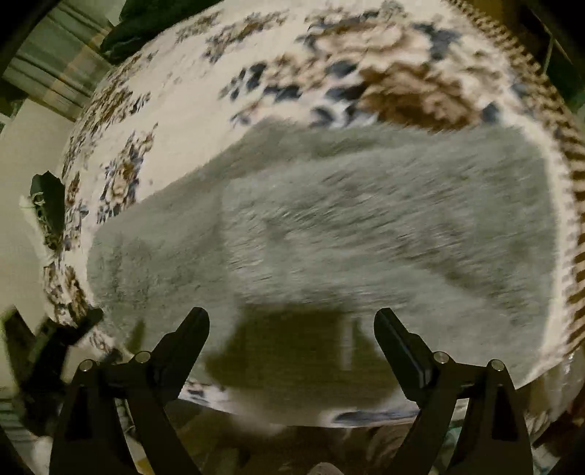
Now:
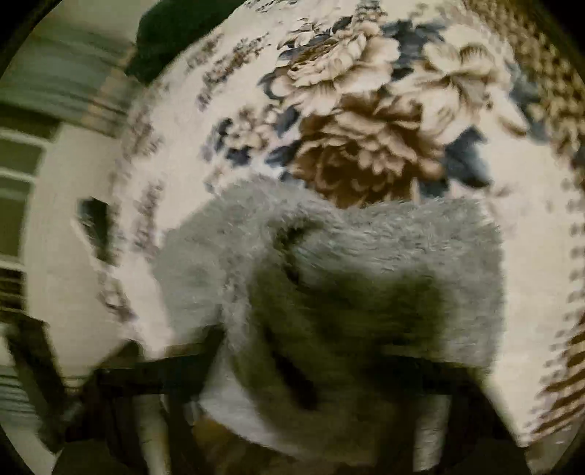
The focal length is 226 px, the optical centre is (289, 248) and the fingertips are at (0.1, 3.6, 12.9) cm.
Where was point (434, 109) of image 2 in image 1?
[466, 86]
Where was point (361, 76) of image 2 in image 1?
[403, 52]
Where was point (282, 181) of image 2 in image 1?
[349, 113]
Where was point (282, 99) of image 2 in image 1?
[328, 55]
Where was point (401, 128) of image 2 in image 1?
[448, 92]
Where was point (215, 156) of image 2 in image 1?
[246, 94]
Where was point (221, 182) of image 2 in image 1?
[259, 114]
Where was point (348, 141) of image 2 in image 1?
[408, 93]
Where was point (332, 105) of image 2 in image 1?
[386, 66]
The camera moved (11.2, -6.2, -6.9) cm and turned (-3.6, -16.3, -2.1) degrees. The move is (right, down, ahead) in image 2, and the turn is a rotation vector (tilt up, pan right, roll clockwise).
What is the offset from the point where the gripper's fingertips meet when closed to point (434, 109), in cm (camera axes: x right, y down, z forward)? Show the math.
Match in image 1: (466, 86)
Lens distortion: too large to triangulate
Depth ≈ 13.8 cm
Right of the camera ≈ 12.6 cm
Down from the camera ≈ -12.0 cm
Offset = (right, down, depth) - fingertips = (12.6, -12.0, 13.8) - (0.1, 3.6, 12.9) = (12.5, -15.6, 0.9) cm
If I closed now, would that point be between the fingertips? no
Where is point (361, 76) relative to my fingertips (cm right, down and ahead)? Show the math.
Match in image 1: (403, 52)
Lens distortion: too large to triangulate
Depth ≈ 17.4 cm
Right of the camera ≈ 7.4 cm
Down from the camera ≈ -17.7 cm
Offset = (right, down, depth) - fingertips = (7.4, -17.7, 17.4) - (0.1, 3.6, 12.9) = (7.3, -21.3, 4.5) cm
If I closed now, would that point be between the fingertips? no
